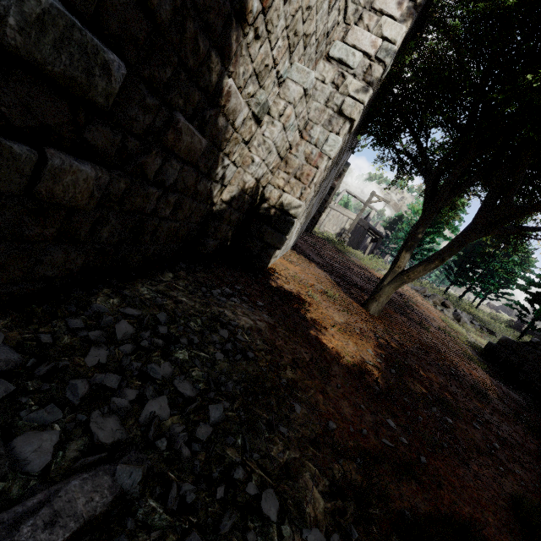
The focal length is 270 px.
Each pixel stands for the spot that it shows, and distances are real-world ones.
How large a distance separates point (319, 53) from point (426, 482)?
7.46 metres

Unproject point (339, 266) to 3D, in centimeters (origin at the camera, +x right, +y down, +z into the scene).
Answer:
(324, -18, 1272)

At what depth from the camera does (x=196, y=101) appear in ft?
10.3

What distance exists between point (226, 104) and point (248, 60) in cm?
64

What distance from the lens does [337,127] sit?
6.07 meters

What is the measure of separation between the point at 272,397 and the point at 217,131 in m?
3.53

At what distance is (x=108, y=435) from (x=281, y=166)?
5.89 m

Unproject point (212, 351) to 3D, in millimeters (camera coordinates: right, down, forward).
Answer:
(-682, 951, 3188)

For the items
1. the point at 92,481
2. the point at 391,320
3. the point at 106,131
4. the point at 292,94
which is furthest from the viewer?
the point at 391,320

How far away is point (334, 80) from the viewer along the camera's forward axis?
6.00 m

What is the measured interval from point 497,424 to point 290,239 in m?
6.55

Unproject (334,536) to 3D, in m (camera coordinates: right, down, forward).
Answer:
(0.47, 1.94, 1.97)

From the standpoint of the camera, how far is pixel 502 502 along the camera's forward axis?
327 centimetres

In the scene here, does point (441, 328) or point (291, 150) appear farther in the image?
point (441, 328)

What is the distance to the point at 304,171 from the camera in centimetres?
626

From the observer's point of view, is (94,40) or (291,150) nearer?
(94,40)

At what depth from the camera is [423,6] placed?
19.3ft

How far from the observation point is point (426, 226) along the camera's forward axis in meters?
7.68

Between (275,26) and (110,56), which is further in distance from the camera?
(275,26)

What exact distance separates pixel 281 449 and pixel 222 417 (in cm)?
62

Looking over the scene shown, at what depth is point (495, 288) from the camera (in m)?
29.0

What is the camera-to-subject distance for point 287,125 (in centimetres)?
527

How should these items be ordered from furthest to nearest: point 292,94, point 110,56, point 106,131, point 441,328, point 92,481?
1. point 441,328
2. point 292,94
3. point 106,131
4. point 110,56
5. point 92,481
